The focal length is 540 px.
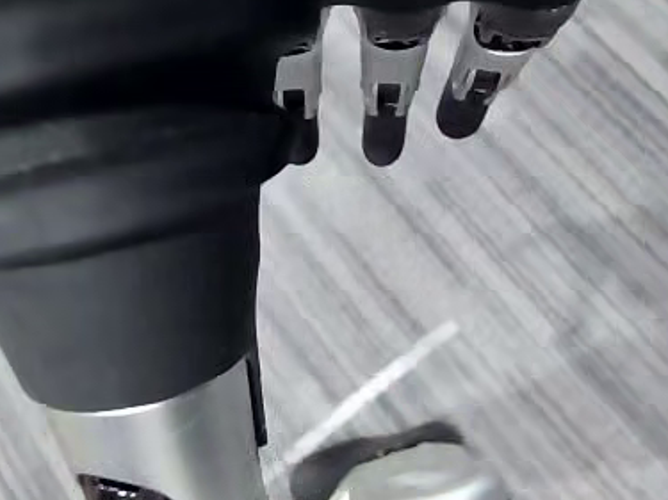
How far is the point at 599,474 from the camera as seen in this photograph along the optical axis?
1.753 ft

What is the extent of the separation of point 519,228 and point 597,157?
116 mm

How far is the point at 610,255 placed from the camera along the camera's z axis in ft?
1.947

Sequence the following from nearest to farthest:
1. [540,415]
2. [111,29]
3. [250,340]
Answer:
[111,29]
[250,340]
[540,415]

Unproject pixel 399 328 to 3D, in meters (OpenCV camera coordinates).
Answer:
(0.071, 0.086, 0.592)

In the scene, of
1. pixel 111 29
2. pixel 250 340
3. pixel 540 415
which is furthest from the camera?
pixel 540 415

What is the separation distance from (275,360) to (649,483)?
38.8 centimetres

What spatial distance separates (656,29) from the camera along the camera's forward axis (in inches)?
25.32

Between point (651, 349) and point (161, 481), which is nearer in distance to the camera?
point (161, 481)

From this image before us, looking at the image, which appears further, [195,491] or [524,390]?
[524,390]

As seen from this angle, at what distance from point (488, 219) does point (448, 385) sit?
18.7cm

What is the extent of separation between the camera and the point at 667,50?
63.6 cm

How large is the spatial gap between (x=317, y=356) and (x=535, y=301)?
0.238 meters

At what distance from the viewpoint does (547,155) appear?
24.71 inches

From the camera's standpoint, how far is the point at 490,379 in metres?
0.567

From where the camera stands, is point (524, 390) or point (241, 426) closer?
point (241, 426)

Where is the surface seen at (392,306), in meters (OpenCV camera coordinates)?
(0.064, 0.063, 0.598)

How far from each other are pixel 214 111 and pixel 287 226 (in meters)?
0.589

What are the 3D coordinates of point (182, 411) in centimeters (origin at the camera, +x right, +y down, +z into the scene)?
(-1.7, 1.8, 5.8)

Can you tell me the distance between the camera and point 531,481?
1.772 ft

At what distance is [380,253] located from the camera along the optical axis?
613mm

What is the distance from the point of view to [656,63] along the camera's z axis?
2.083 ft

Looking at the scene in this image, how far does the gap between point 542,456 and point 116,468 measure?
0.567 m
